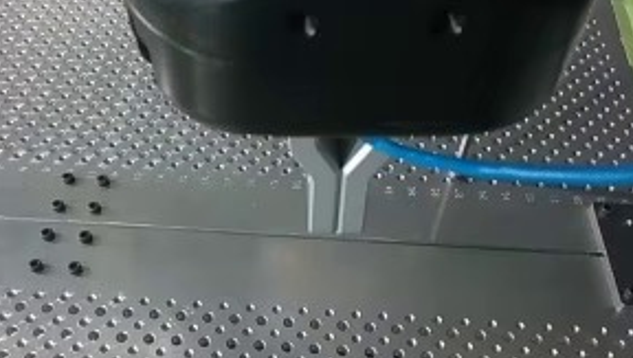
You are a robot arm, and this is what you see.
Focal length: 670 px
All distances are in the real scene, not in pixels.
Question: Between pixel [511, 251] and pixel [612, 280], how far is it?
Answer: Around 0.076 meters, point to point.

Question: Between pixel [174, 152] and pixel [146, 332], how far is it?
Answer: Around 0.180 meters, point to point.

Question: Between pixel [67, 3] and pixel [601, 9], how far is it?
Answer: Around 0.594 meters, point to point.

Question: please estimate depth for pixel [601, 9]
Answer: Roughly 0.769 meters from the viewpoint.

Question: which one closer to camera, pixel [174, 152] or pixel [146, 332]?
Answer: It looks like pixel [146, 332] is nearer.

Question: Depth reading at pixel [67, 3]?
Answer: 0.735 meters.

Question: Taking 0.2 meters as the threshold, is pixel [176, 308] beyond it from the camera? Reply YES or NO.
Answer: YES.

